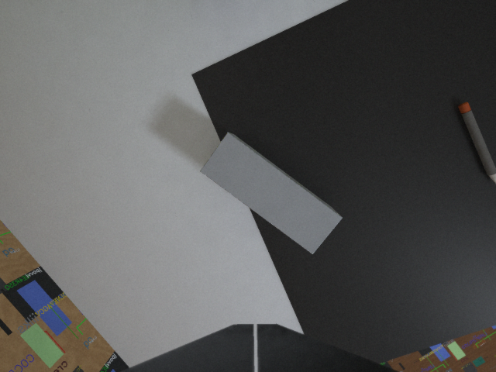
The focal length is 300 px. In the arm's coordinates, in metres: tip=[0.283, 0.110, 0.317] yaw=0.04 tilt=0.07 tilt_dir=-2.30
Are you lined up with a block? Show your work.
Block: at (270, 192)
Where the gripper would land: (263, 199)
Error right in the picture ≈ 0.008 m
Error up in the picture ≈ 0.008 m
Picture right, in the arm's axes = (cos(yaw), sin(yaw)) = (cos(0.04), sin(0.04)) = (0.999, 0.040)
Picture up, in the arm's axes = (-sin(yaw), cos(yaw)) = (-0.040, 0.999)
Move = error right · picture right + error up · picture up = 0.008 · (0.999, 0.040) + 0.008 · (-0.040, 0.999) = (0.008, 0.008) m
New position = tip + move = (0.283, 0.110) + (0.008, 0.008) = (0.291, 0.118) m
Length of the move = √(0.008² + 0.008²) = 0.011 m
Lined up (within 0.02 m)? 0.011 < 0.02, so yes
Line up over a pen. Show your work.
Pen: at (478, 140)
Where the gripper would land: (263, 199)
Error right in the picture ≈ 0.248 m
Error up in the picture ≈ 0.059 m
Picture right, in the arm's axes = (cos(yaw), sin(yaw)) = (cos(0.04), sin(0.04)) = (0.999, 0.040)
Picture up, in the arm's axes = (-sin(yaw), cos(yaw)) = (-0.040, 0.999)
Move = error right · picture right + error up · picture up = 0.248 · (0.999, 0.040) + 0.059 · (-0.040, 0.999) = (0.245, 0.069) m
New position = tip + move = (0.283, 0.110) + (0.245, 0.069) = (0.528, 0.179) m
Length of the move = √(0.245² + 0.069²) = 0.255 m
Lined up already (within 0.02 m)? 0.255 ≥ 0.02, so no
